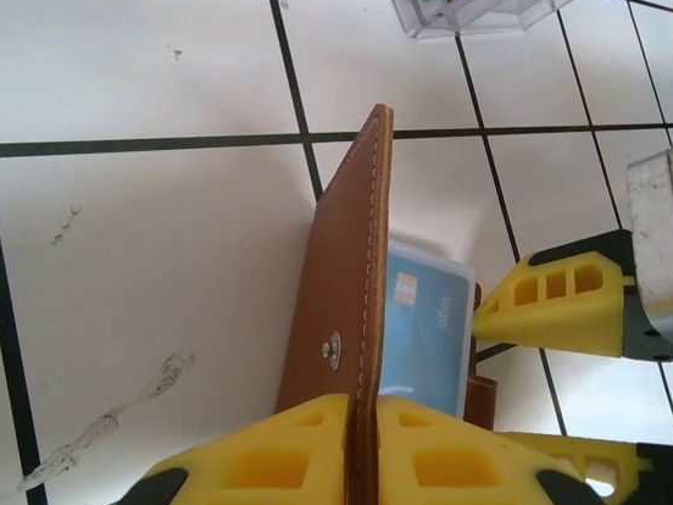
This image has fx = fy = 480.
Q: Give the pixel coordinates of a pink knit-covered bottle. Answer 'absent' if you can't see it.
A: absent
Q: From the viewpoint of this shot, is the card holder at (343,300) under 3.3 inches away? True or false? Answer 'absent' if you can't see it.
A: False
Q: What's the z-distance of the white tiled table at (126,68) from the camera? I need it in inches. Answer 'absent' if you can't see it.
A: The white tiled table at (126,68) sits about 6.0 inches away.
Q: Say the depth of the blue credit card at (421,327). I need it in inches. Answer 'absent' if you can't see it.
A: Roughly 6.7 inches.
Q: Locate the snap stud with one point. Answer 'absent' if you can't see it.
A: (331,349)
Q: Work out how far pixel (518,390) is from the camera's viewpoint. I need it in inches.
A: Roughly 8.4 inches from the viewpoint.
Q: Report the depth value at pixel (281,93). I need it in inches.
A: Pixel (281,93) sits about 7.0 inches away.
